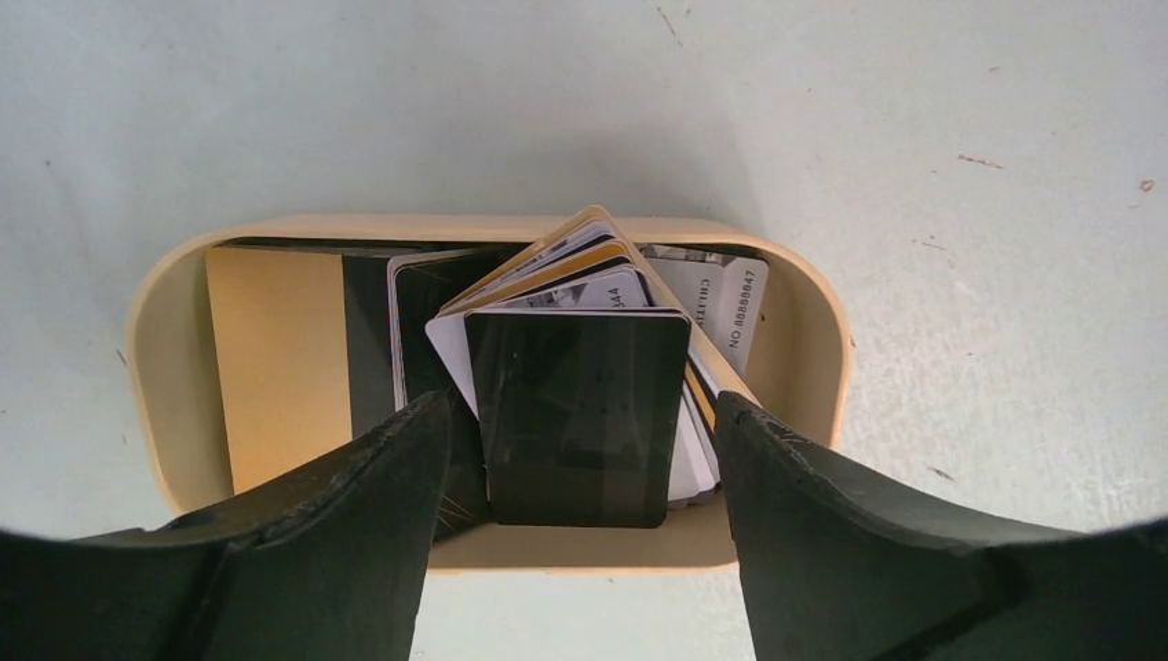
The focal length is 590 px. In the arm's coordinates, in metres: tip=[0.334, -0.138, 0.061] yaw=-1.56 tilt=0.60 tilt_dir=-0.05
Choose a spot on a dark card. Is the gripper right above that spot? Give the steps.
Dark card: at (577, 368)
Going straight down, the gripper lands at: (580, 393)
Offset right in the picture: about 0.000 m
Offset up in the picture: about 0.008 m
Picture right, in the arm's axes = (cos(yaw), sin(yaw)) = (cos(-1.56), sin(-1.56)) = (0.011, -1.000)
Picture up, in the arm's axes = (-sin(yaw), cos(yaw)) = (1.000, 0.011)
Move = offset right * picture right + offset up * picture up = 0.000 * (0.011, -1.000) + 0.008 * (1.000, 0.011) = (0.008, 0.000) m
New position = tip + move = (0.334, -0.138) + (0.008, 0.000) = (0.342, -0.138) m
Length of the move = sqrt(0.008^2 + 0.000^2) = 0.008 m
Lined up (within 0.02 m)? 0.008 < 0.02, so yes
